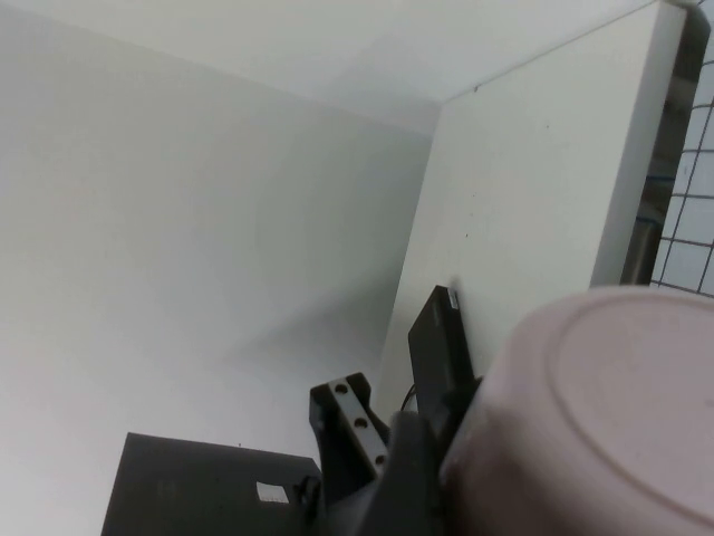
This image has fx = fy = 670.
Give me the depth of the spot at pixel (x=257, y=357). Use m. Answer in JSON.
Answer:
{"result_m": 1.448}
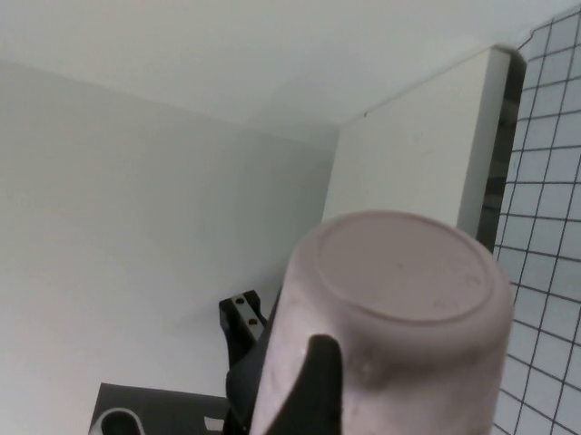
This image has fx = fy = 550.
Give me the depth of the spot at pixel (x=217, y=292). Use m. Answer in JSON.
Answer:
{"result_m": 1.500}
